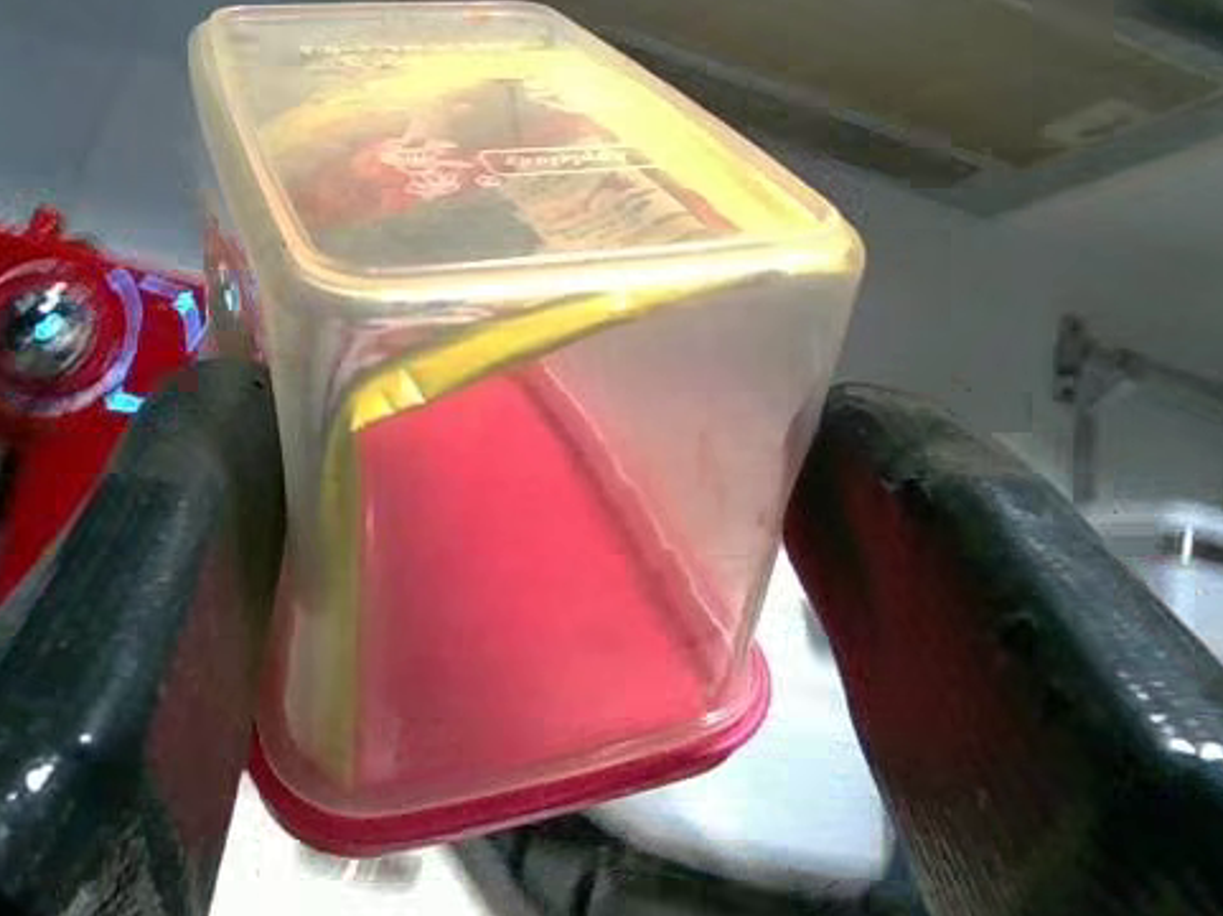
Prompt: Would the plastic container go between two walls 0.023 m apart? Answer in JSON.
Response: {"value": false}

